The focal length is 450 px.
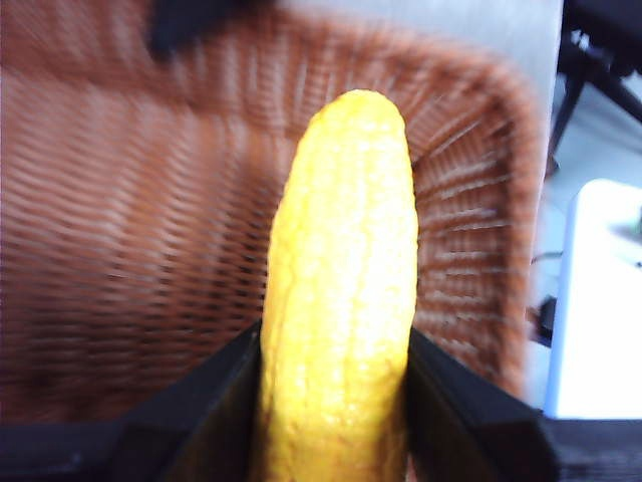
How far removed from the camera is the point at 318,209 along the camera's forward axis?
10.5 centimetres

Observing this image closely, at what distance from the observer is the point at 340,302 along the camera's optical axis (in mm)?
99

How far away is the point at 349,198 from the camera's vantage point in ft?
0.342

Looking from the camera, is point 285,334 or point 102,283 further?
point 102,283

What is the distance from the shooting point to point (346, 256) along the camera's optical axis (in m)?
0.101

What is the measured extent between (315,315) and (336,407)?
0.019 meters

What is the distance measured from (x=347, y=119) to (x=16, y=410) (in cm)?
17.0

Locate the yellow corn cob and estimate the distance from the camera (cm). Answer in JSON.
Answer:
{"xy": [341, 302], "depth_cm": 9.9}

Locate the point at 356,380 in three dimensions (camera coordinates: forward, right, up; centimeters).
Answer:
(9.8, 0.6, -3.0)

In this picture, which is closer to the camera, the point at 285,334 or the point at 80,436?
the point at 80,436

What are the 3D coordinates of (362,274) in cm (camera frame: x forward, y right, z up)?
(10.0, 0.8, -0.7)

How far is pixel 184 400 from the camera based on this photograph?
0.086m

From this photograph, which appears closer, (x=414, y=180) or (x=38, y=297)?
(x=38, y=297)

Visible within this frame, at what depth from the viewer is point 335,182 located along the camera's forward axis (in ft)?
0.348

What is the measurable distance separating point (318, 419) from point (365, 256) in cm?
3.6

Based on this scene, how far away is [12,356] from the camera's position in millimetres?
183

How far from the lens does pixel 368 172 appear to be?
0.107 metres

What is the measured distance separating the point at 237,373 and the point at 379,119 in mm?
69
